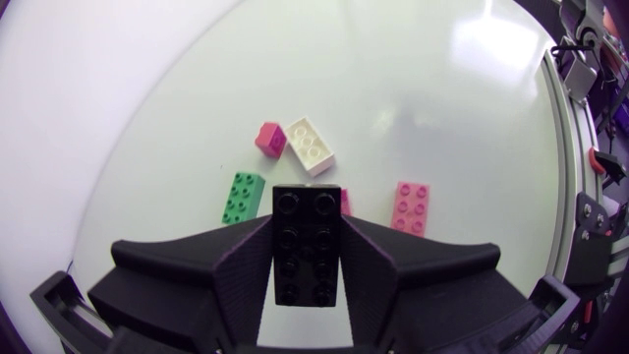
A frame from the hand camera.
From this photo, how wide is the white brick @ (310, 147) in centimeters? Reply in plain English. About 3 centimeters, judging by the image.
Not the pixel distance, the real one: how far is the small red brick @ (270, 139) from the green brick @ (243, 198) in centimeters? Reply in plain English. Roughly 7 centimeters.
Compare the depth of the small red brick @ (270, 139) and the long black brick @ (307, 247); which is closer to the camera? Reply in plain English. The long black brick is nearer the lens.
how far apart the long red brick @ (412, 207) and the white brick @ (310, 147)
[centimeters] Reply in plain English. approx 12 centimeters
